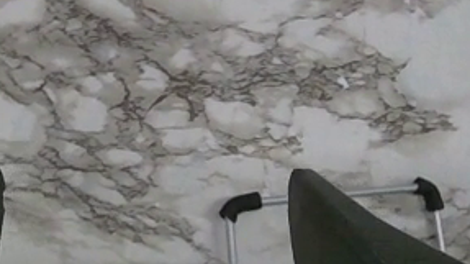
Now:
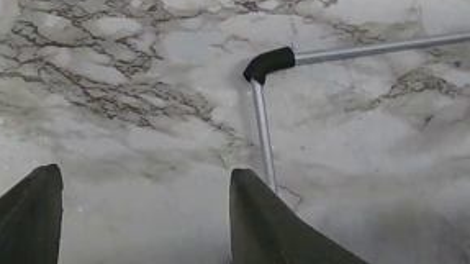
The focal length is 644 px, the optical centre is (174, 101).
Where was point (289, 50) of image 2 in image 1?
[257, 194]
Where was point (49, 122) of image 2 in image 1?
[60, 232]
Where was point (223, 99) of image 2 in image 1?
[204, 225]
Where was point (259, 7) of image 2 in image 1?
[239, 150]
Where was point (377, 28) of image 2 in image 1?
[334, 175]
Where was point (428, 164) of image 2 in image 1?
out of view
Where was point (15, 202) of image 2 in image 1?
on the gripper
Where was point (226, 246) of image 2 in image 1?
out of view
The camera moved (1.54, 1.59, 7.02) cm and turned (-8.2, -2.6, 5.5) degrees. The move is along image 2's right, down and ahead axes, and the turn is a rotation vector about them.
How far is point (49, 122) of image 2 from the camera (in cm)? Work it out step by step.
Match in image 1: (60, 232)
Lens distortion: small
Without the rotation = (60, 232) rotated by (8.2, 2.6, -5.5) degrees = (100, 146)
Disparity in x = 100 − 49 = 51 px
Pixels from centre = 100 − 174 = -74 px
Depth = (focal length × move right − pixels from centre × move ahead) ÷ disparity = (644 × 1.54 − (-74) × 7.02) ÷ 51 = (991.76 − (-519.48)) ÷ 51 = 1511.24 ÷ 51 = 29.6 cm
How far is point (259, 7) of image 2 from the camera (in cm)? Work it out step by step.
Match in image 1: (239, 150)
Lens distortion: small
Without the rotation = (239, 150) rotated by (8.2, 2.6, -5.5) degrees = (269, 50)
Disparity in y = 50 − 7 = 43 px
Pixels from centre = 50 − 101 = -51 px
Depth = (focal length × move down − pixels from centre × move ahead) ÷ disparity = (644 × 1.59 − (-51) × 7.02) ÷ 43 = (1023.96 − (-358.02)) ÷ 43 = 1381.98 ÷ 43 = 32.1 cm
